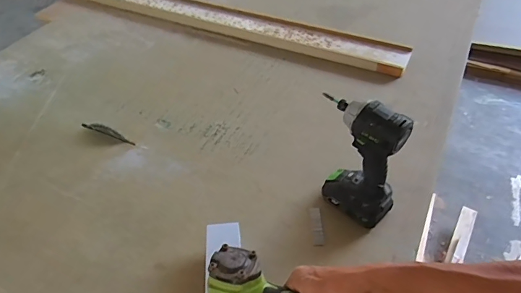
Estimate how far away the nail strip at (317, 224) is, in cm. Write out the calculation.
Edge pixels: (314, 207), (319, 246)
True size ≈ 7.2 cm
Size in the image = √((319 - 314)² + (246 - 207)²) = 39 px
Focal length ≈ 410 px
Depth = focal length · true size / size in the image = 410 · 7.2 / 39 = 75.7 cm
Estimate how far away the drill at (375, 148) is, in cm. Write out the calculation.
Edge pixels: (370, 100), (369, 228)
True size ≈ 22.3 cm
Size in the image = √((370 - 369)² + (228 - 100)²) = 128 px
Depth = focal length · true size / size in the image = 410 · 22.3 / 128 = 71.4 cm
